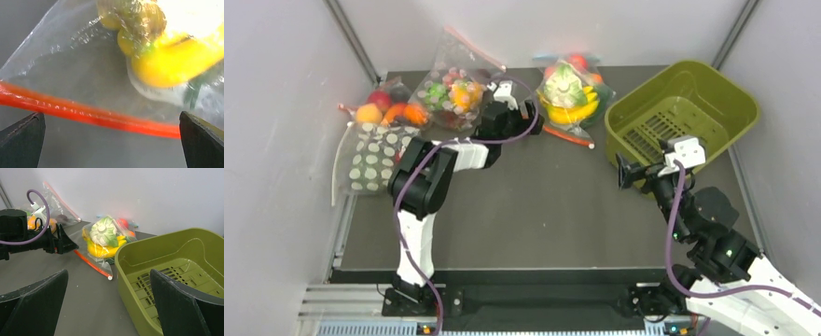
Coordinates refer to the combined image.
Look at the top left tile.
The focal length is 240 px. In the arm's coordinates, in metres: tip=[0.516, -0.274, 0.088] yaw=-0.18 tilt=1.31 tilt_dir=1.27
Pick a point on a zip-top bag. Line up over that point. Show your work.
Zip-top bag: at (94, 67)
Spot straight below the gripper: (80, 136)
Error right in the image ≈ 0.007 m
Error up in the image ≈ 0.062 m
Image right, in the arm's axes = (cos(yaw), sin(yaw)) = (cos(-0.18), sin(-0.18)) = (0.984, -0.179)
Image up, in the arm's axes = (-sin(yaw), cos(yaw)) = (0.179, 0.984)
Move = error right × image right + error up × image up = 0.007 × (0.984, -0.179) + 0.062 × (0.179, 0.984) = (0.018, 0.060) m
New position = tip + move = (0.516, -0.274) + (0.018, 0.060) = (0.534, -0.214) m
Length of the move = √(0.018² + 0.060²) = 0.063 m
Lined up before moving (within 0.02 m)? 0.063 ≥ 0.02, so no
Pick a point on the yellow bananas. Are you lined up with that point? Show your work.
Yellow bananas: at (193, 46)
Spot straight below the gripper: (80, 136)
Error right in the image ≈ 0.074 m
Error up in the image ≈ 0.069 m
Image right, in the arm's axes = (cos(yaw), sin(yaw)) = (cos(-0.18), sin(-0.18)) = (0.984, -0.179)
Image up, in the arm's axes = (-sin(yaw), cos(yaw)) = (0.179, 0.984)
Move = error right × image right + error up × image up = 0.074 × (0.984, -0.179) + 0.069 × (0.179, 0.984) = (0.085, 0.055) m
New position = tip + move = (0.516, -0.274) + (0.085, 0.055) = (0.601, -0.219) m
Length of the move = √(0.085² + 0.055²) = 0.101 m
Lined up (within 0.02 m)? 0.101 ≥ 0.02, so no
